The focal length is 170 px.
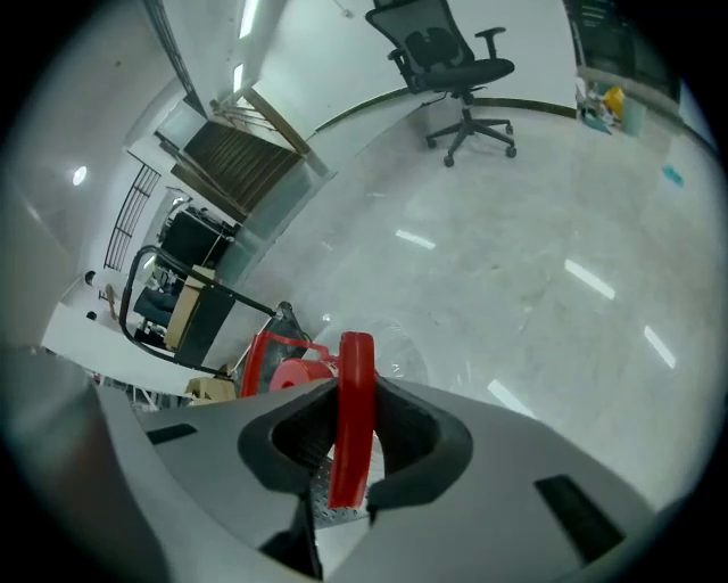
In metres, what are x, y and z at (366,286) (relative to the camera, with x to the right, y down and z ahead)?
(0.043, -0.045, 0.813)

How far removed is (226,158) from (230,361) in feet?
12.262

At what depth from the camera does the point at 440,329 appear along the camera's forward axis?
22.10 inches

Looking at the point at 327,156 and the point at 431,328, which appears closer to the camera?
the point at 431,328

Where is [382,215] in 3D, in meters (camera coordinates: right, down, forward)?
(0.147, -0.470, 0.945)

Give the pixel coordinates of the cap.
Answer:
[298, 374]

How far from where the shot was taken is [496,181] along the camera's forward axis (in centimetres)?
62.4

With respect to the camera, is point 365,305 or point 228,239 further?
point 228,239

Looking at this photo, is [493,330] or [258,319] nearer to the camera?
[493,330]

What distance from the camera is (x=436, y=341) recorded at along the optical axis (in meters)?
0.555

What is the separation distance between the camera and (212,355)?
1060mm

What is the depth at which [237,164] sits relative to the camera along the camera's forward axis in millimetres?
2249

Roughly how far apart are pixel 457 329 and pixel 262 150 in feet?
12.010

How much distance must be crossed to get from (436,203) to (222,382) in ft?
5.584

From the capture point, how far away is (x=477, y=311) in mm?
514

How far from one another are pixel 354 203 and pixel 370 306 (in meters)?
0.733

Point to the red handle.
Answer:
(353, 411)

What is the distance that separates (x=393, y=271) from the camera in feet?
2.505

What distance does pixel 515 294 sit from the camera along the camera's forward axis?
45.6 cm
